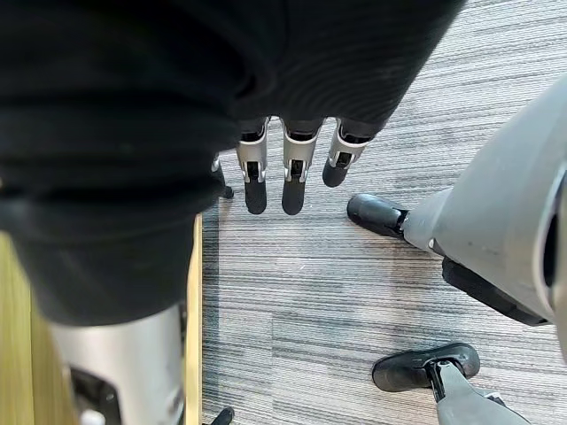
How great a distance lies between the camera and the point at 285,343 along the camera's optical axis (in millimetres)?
593

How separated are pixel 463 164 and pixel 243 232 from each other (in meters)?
0.460

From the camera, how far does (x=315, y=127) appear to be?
0.114 meters

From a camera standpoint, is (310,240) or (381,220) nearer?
(381,220)

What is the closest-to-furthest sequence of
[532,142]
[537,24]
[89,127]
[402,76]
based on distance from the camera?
[89,127] → [402,76] → [532,142] → [537,24]

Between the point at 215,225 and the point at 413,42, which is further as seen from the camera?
the point at 215,225

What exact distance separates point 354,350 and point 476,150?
17.30 inches

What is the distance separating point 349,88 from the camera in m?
0.064

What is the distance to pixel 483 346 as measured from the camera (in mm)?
470

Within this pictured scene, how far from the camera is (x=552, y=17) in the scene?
1.445 feet

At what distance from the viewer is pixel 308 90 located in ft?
0.206

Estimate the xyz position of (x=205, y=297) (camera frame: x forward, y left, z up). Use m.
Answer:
(0.667, 0.173, -0.191)

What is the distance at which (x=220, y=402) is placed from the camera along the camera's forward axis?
0.647 metres

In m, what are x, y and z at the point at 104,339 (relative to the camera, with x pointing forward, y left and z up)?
(0.049, 0.031, -0.022)

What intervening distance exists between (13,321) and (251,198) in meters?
0.302

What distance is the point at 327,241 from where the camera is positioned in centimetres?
56.6

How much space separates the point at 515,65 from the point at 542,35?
0.218ft

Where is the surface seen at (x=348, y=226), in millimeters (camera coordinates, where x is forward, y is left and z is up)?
(551, -152, -10)

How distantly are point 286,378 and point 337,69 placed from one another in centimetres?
65.4

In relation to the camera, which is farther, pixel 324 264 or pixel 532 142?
pixel 324 264

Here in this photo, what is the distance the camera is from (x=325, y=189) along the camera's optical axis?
568mm

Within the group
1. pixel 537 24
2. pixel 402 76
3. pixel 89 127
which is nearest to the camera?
pixel 89 127

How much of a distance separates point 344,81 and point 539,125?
0.368ft
